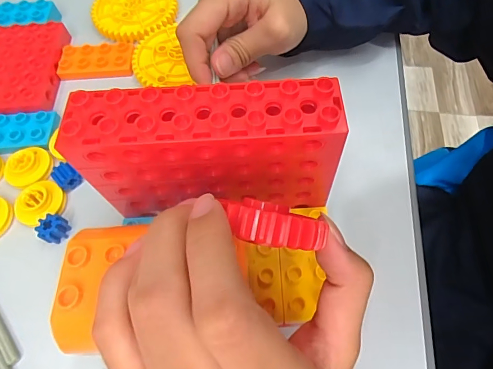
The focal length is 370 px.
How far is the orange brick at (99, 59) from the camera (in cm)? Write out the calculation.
Edge pixels: (58, 63), (132, 58)
Actual size ≈ 6.6 cm
Apparent size = √((132 − 58)² + (63 − 58)²) = 74 px
Distance from the camera = focal length × actual size ÷ apparent size = 370 × 6.6 ÷ 74 = 33.0 cm
